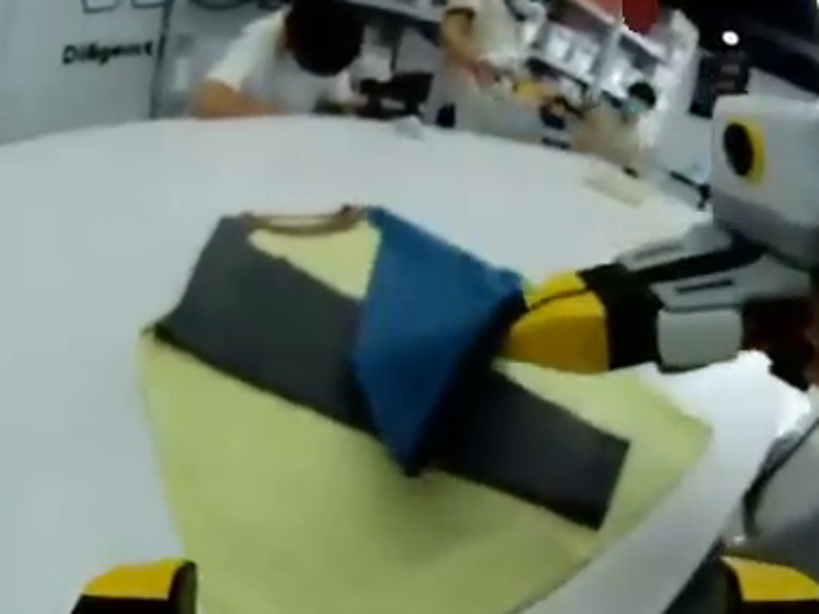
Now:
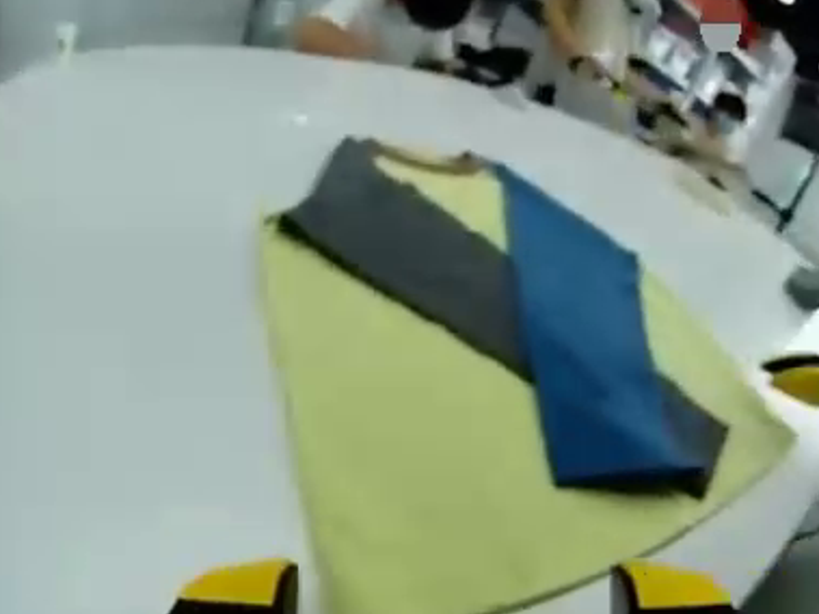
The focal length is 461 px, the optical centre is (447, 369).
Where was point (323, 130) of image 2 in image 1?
[209, 207]
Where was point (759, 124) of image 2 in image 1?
[669, 104]
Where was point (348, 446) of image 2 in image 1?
[236, 542]
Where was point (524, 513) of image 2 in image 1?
[404, 579]
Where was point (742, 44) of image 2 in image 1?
[641, 29]
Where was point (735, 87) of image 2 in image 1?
[641, 72]
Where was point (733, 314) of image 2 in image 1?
hidden
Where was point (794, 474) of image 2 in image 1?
[713, 473]
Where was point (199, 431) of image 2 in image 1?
[113, 546]
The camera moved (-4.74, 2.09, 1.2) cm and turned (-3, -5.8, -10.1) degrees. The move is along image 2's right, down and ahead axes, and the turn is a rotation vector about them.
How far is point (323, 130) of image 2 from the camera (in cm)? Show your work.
Match in image 1: (209, 207)
Lens distortion: too large to triangulate
Depth ≈ 44.3 cm
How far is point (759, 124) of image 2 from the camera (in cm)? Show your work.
Match in image 1: (669, 104)
Lens distortion: too large to triangulate
Depth ≈ 337.1 cm
